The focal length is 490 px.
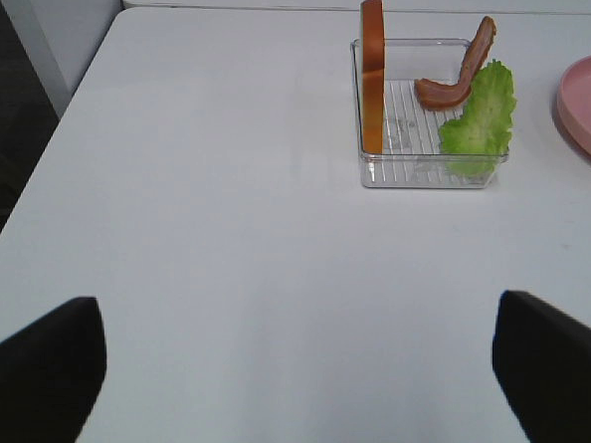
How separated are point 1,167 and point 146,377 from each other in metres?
0.798

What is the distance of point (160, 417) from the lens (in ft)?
1.147

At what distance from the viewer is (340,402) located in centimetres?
35.4

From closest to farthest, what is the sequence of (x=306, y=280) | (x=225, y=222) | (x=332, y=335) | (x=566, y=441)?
(x=566, y=441) < (x=332, y=335) < (x=306, y=280) < (x=225, y=222)

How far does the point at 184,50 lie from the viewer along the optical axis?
24.68 inches

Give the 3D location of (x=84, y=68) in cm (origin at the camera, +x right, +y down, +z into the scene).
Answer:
(-26.3, -19.1, 60.9)

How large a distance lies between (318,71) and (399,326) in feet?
1.126

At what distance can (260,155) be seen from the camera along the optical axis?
50.8cm

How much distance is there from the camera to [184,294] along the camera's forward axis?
16.10 inches

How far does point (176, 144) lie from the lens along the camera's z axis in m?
0.518

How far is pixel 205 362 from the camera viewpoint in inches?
14.67

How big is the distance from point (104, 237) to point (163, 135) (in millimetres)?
137

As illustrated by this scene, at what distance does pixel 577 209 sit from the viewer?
0.460 metres

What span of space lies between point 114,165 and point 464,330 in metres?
0.363

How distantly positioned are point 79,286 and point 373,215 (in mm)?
263

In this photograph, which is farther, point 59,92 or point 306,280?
point 59,92

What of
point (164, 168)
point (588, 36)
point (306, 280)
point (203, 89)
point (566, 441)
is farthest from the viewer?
point (588, 36)

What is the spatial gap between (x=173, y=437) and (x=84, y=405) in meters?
0.255

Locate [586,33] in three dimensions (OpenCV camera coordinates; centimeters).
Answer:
(38.5, -24.9, 64.2)

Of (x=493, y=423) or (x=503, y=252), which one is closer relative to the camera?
(x=493, y=423)

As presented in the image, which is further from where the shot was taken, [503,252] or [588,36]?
[588,36]

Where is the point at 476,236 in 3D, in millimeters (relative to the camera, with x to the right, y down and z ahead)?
(162, 13, 443)

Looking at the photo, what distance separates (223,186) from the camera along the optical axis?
48.2cm
